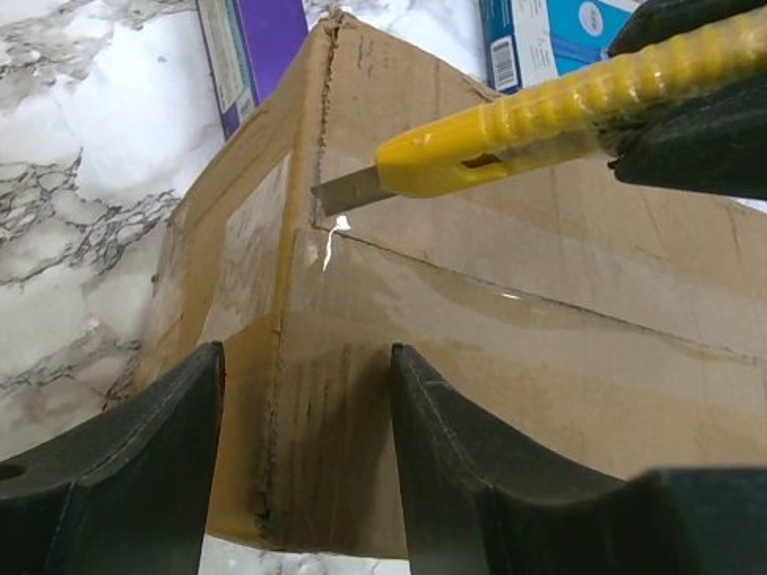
Compared with the fingertips, the blue-and-white box at <550, 22> sits off to the side by 17.4 centimeters to the right.
The gap between the jaw tips and the slim plastic utility knife is about 9.8 centimeters.
The approach-axis offset between the TCP and the purple box at <252, 14> is 22.8 centimeters.
With the gripper as reference, the purple box at <252, 14> sits to the left.
The remaining forward travel before the fingers are even with the blue-and-white box at <550, 22> is 37.3 centimeters.
